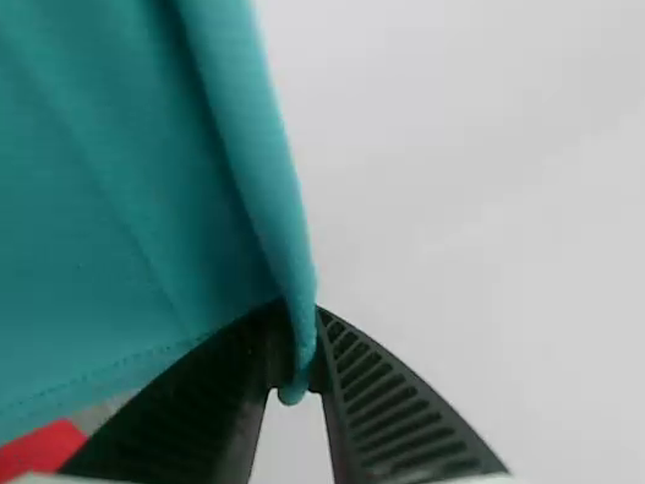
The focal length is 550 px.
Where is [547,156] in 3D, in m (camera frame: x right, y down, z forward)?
(0.170, -0.065, 0.410)

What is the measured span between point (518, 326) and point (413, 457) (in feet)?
1.263

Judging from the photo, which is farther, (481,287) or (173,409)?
(481,287)

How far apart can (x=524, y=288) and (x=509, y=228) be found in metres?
0.050

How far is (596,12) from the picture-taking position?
1.235ft

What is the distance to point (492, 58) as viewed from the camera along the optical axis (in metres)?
0.384

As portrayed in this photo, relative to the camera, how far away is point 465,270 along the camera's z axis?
43.7 cm

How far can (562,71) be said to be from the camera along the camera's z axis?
390 millimetres

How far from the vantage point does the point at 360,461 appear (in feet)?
0.281

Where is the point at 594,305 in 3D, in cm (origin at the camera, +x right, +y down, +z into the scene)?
(21.4, 5.0, 43.2)

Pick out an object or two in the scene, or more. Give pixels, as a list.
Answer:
- teal shirt (83, 175)

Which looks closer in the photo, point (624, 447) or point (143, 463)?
point (143, 463)

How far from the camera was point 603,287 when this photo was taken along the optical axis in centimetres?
42.9

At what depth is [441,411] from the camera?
0.095 metres

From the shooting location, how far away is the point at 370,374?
10.6cm

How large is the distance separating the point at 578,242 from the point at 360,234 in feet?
0.556

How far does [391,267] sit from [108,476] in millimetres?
371
